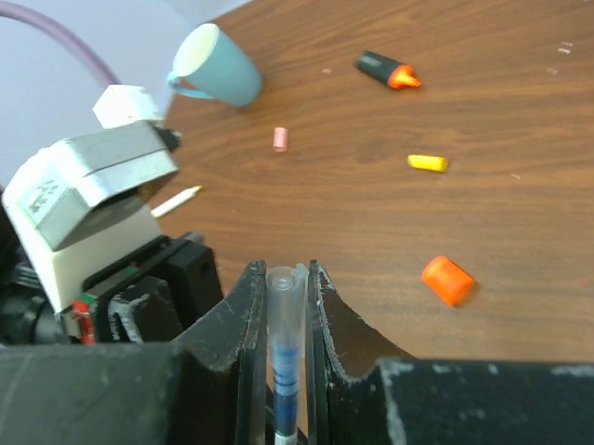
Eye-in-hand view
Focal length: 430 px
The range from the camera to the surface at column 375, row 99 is 47.4 centimeters.
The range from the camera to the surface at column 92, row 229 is 15.7 centimeters.
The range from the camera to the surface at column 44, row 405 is 3.1 centimeters.
